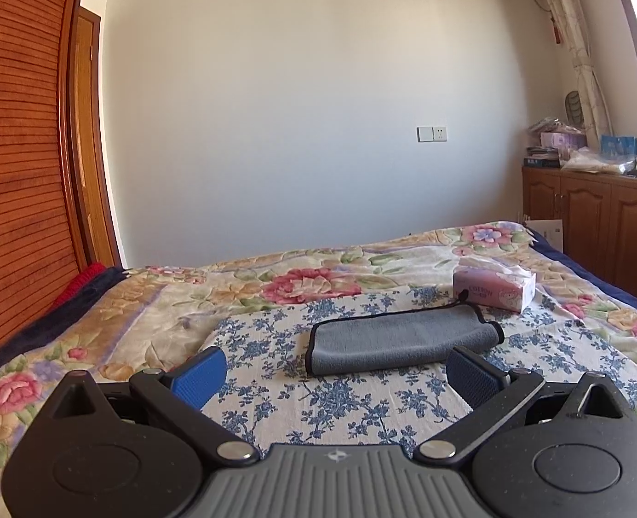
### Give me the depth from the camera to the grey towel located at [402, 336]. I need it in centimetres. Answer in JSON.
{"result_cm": 54.2}

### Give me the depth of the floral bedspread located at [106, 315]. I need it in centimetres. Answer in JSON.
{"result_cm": 73.5}

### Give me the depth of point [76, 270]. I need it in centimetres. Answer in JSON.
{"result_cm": 89.8}

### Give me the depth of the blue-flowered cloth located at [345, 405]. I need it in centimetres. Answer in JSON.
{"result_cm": 40.5}

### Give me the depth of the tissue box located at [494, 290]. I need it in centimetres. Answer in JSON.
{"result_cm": 59.5}

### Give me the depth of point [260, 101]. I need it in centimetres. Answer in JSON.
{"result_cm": 174.9}

